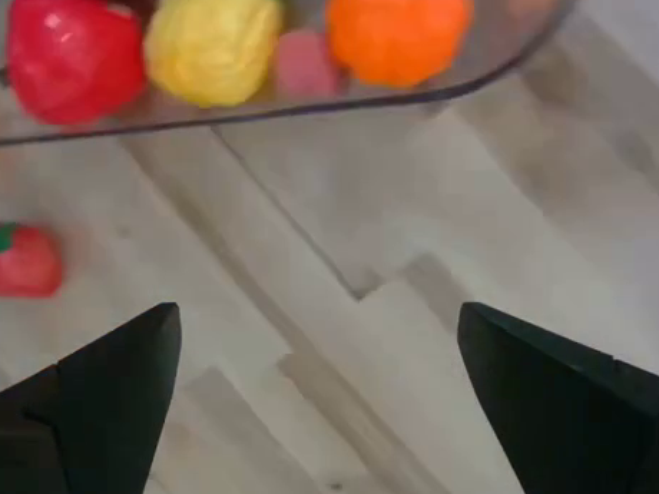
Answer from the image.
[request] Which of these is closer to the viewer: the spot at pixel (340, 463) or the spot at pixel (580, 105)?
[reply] Comparing the spot at pixel (340, 463) with the spot at pixel (580, 105), the nearer to the camera is the spot at pixel (580, 105).
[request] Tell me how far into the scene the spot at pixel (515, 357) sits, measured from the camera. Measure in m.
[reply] From the viewpoint of this photo, the spot at pixel (515, 357) is 0.090 m away.
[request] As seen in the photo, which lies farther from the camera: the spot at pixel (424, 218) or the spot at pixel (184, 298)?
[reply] Of the spot at pixel (424, 218) and the spot at pixel (184, 298), the one sitting further away is the spot at pixel (184, 298).
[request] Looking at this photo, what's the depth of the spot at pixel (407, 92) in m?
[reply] Measured from the camera, the spot at pixel (407, 92) is 0.201 m away.
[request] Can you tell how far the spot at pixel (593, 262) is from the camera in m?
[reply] In camera coordinates, the spot at pixel (593, 262) has a depth of 0.202 m.
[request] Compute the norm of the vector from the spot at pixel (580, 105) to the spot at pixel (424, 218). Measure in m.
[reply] Measured point to point, the spot at pixel (580, 105) and the spot at pixel (424, 218) are 0.074 m apart.
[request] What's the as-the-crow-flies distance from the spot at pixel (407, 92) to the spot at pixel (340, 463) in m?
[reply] The spot at pixel (407, 92) and the spot at pixel (340, 463) sit about 0.191 m from each other.
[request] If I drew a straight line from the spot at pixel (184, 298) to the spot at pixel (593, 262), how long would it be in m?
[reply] Straight-line distance, the spot at pixel (184, 298) to the spot at pixel (593, 262): 0.195 m.
